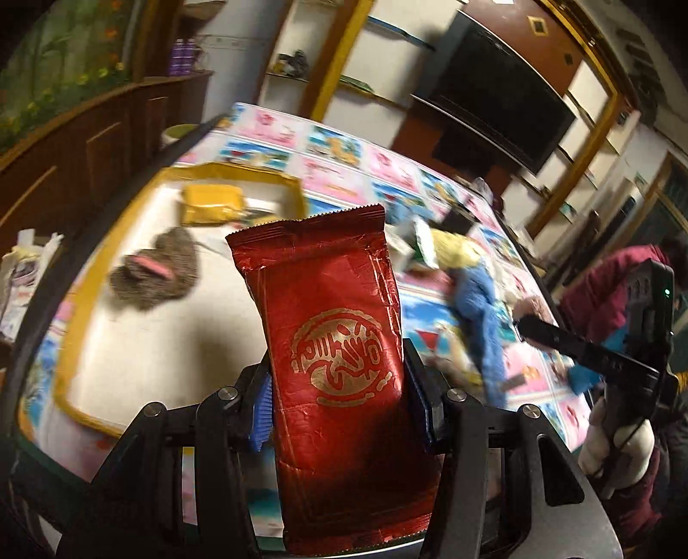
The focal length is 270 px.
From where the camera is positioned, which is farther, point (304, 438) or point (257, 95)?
point (257, 95)

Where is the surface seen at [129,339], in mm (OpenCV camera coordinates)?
(-164, 45, 154)

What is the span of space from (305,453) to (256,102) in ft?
5.173

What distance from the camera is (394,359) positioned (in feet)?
0.307

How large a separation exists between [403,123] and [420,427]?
5.870 feet

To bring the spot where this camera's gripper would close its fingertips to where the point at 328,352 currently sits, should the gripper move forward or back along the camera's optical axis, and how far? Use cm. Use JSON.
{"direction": "back", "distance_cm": 3.6}

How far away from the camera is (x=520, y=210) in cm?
195.5

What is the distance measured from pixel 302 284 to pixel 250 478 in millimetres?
136

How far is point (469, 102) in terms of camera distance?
1210 millimetres

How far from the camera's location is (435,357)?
10.23 inches

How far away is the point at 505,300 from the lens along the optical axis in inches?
14.94

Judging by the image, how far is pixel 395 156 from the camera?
2.010 feet

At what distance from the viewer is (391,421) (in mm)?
84

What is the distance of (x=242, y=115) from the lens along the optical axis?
474 millimetres

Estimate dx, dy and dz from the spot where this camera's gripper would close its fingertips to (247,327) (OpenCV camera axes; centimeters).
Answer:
(-7.6, 0.3, 7.4)

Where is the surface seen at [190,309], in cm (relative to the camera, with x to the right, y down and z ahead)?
(-12.5, 2.4, 19.4)

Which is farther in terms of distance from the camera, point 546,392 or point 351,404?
point 546,392

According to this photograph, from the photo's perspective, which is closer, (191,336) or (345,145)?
(191,336)

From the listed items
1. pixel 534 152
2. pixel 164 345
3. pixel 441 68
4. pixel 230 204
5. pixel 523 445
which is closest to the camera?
pixel 523 445

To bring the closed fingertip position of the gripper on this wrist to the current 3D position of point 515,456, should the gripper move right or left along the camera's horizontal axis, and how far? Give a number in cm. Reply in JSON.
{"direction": "right", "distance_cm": 5.1}

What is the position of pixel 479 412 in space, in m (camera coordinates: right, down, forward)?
(0.041, 0.039, 0.064)

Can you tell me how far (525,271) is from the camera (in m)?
0.526

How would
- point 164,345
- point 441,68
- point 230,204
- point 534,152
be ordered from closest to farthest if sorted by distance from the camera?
point 164,345
point 230,204
point 441,68
point 534,152

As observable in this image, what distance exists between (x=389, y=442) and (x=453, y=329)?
0.249m

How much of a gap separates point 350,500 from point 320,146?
573 mm

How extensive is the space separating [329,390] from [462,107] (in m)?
1.758

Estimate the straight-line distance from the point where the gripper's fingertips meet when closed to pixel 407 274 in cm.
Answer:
22.5
